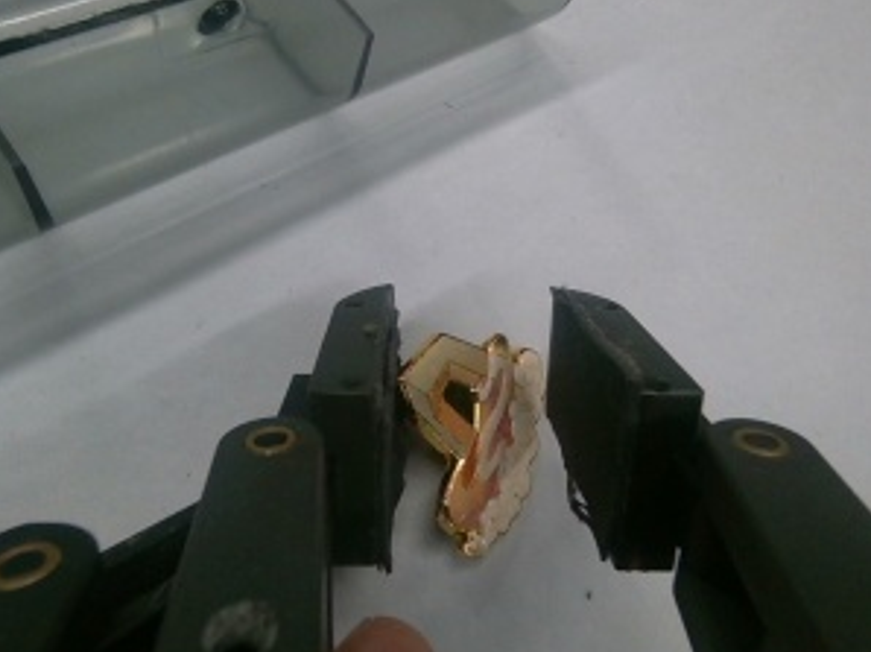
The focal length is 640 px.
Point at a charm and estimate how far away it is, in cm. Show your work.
Position in the image: (472, 384)
Endpoints: (472, 346), (472, 554)
Size in the image = 554 - 346 = 208 px
Actual size ~ 3.3 cm
Distance from the camera = focal length * actual size / size in the image = 640 * 3.3 / 208 = 10.2 cm
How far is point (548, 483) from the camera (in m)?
0.112
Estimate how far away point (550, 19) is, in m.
0.160
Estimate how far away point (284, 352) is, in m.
0.110
